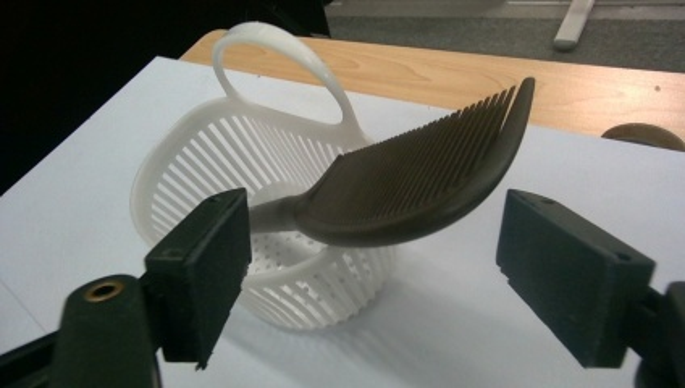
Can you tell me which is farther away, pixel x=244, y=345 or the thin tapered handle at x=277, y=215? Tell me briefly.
I think pixel x=244, y=345.
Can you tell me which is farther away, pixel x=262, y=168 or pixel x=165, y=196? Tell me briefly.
I think pixel x=262, y=168.
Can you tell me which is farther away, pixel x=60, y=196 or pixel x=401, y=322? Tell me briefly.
I think pixel x=60, y=196.
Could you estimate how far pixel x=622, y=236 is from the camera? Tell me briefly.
Looks like 7.8 inches.
